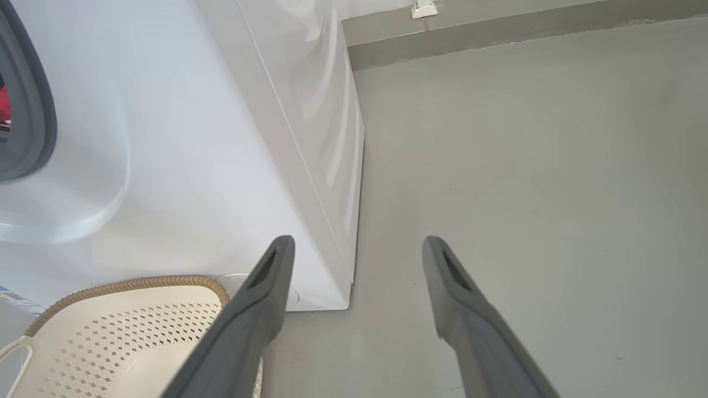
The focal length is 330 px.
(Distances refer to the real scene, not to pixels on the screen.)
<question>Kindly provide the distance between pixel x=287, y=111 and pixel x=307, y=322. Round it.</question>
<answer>They're about 31 centimetres apart.</answer>
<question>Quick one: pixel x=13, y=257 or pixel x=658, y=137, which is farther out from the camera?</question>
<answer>It would be pixel x=658, y=137.</answer>
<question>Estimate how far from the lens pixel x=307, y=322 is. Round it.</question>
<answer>45 centimetres or so.</answer>
